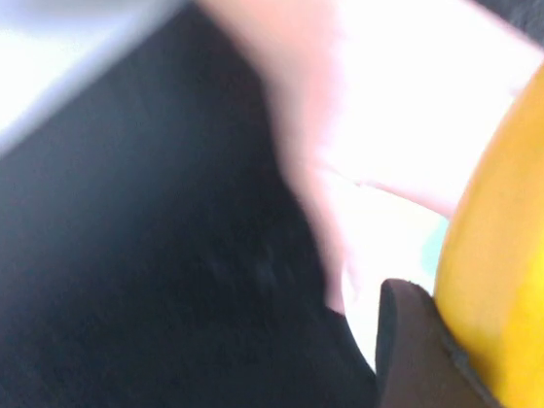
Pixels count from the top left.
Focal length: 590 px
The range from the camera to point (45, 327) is forty-five centimetres.
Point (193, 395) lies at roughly forty-three centimetres from the camera.
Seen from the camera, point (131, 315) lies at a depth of forty-four centimetres.
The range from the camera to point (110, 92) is forty-five centimetres.
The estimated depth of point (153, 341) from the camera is forty-four centimetres.
